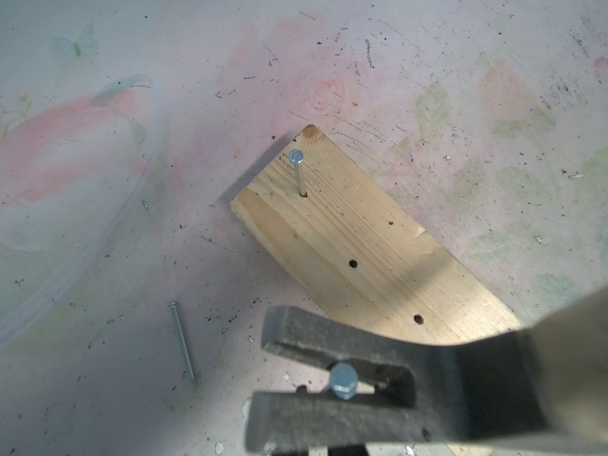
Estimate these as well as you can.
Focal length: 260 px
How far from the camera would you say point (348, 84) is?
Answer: It's about 0.228 meters away.
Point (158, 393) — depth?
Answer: 0.182 meters or so.
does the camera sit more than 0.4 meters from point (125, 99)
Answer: no
